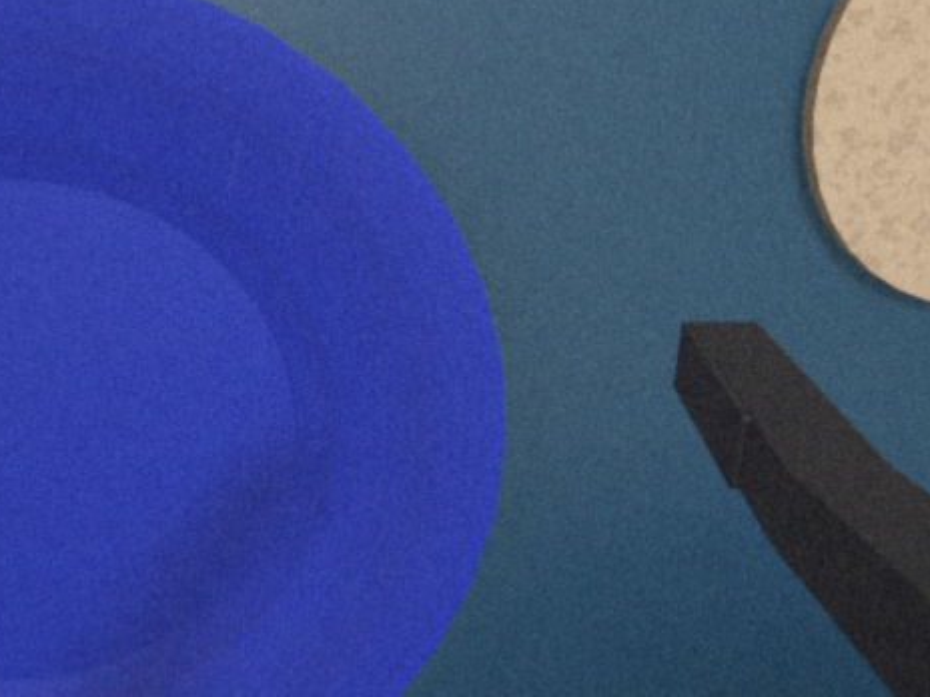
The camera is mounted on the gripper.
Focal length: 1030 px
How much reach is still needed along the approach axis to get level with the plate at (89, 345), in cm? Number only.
6.7
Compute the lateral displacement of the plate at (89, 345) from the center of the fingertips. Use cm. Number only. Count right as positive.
-4.1
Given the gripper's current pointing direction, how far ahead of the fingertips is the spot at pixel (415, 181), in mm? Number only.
69
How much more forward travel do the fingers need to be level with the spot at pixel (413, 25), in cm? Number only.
8.7
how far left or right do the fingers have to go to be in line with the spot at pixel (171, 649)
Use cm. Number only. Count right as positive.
-2.8
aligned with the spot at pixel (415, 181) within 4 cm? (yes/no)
yes
